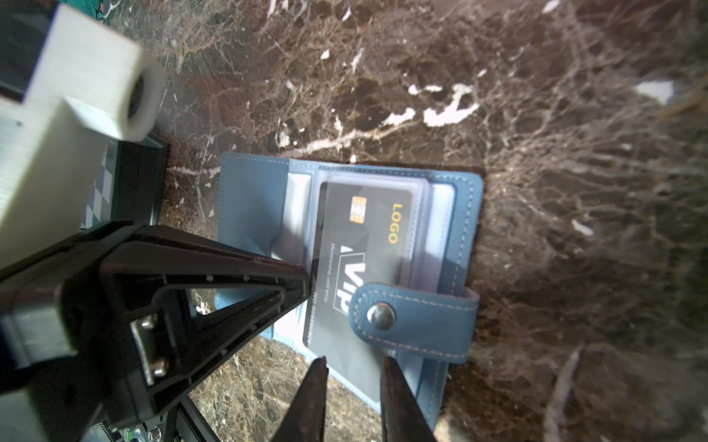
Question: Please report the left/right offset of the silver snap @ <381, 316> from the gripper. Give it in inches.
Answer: Right by 0.4in

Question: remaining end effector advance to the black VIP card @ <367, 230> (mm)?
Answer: 39mm

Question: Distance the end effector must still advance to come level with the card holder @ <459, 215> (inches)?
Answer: 1.0in

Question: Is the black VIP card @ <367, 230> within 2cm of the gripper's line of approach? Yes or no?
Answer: No

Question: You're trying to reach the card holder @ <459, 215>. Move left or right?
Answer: Right

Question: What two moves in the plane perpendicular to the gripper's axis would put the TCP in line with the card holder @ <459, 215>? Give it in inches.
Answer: Right by 1.7in and up by 1.9in

